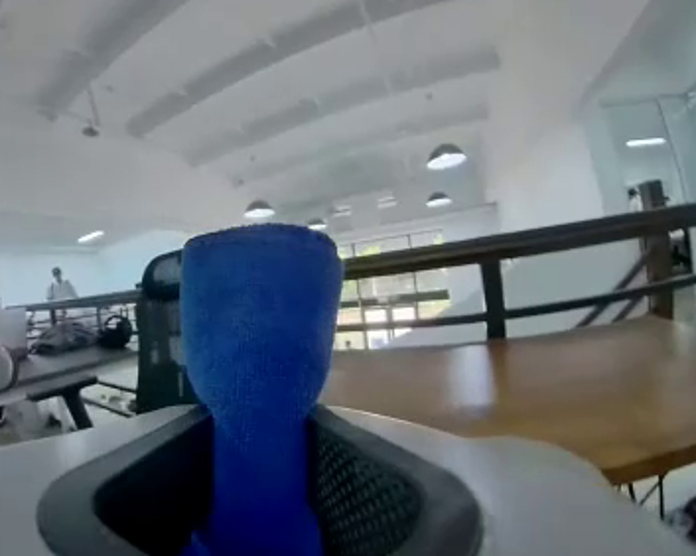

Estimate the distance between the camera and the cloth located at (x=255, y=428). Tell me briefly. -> Roughly 0.09 m.
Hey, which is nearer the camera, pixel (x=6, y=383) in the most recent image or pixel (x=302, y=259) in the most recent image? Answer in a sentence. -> The nearer one is pixel (x=302, y=259) in the most recent image.
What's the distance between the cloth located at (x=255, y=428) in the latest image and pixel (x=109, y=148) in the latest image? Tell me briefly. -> It's about 5.23 m.
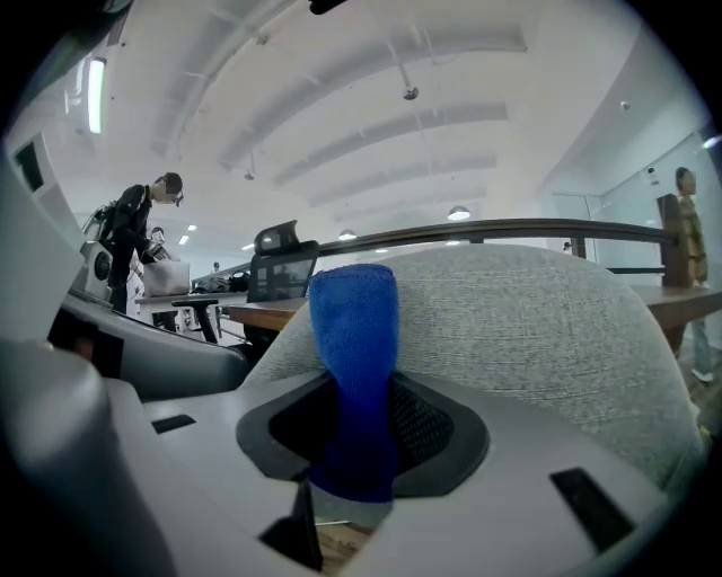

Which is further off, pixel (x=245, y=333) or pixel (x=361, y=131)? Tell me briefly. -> Pixel (x=361, y=131) is the farther one.
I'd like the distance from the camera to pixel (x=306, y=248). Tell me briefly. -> It's 0.83 m away.
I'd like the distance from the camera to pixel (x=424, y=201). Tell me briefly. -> 4.65 m or so.
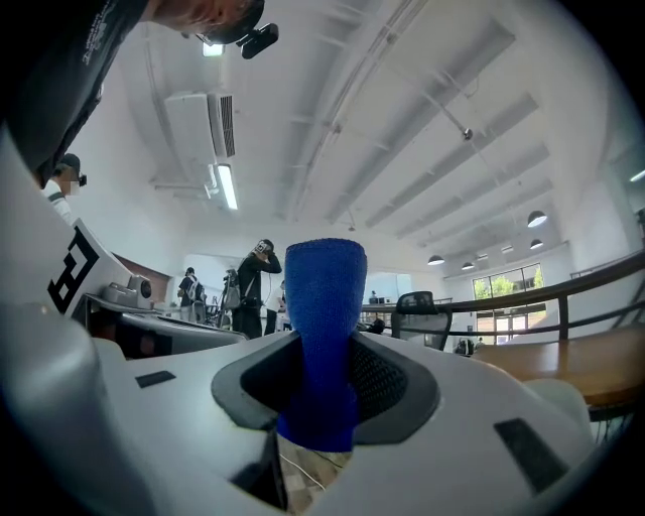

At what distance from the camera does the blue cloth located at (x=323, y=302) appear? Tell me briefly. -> 0.09 m or so.
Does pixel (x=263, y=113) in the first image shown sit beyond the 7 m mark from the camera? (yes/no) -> No
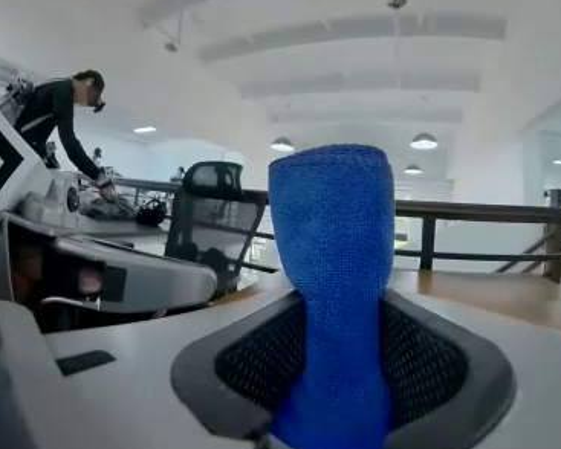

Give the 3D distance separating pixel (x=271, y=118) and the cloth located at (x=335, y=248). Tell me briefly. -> I get 6.44 m.
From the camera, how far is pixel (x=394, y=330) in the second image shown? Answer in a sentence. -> Pixel (x=394, y=330) in the second image shown sits about 0.10 m away.
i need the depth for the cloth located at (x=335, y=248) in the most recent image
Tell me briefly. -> About 0.09 m from the camera.
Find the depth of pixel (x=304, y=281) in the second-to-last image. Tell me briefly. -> About 0.10 m from the camera.
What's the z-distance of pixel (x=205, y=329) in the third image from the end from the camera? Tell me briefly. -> Looks like 0.68 m.
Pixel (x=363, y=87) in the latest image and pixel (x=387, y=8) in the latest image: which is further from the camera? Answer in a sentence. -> Pixel (x=363, y=87) in the latest image is the more distant one.
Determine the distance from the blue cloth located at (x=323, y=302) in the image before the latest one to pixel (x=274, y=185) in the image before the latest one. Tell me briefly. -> Estimated: 3.44 m.
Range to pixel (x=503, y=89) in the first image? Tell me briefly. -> Somewhere near 3.85 m.
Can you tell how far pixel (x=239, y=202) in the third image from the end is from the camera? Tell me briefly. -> 3.83 m.
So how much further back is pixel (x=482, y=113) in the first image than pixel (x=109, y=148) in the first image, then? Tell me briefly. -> It's 1.47 m deeper.
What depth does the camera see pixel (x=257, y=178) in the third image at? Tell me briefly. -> I'd estimate 2.74 m.
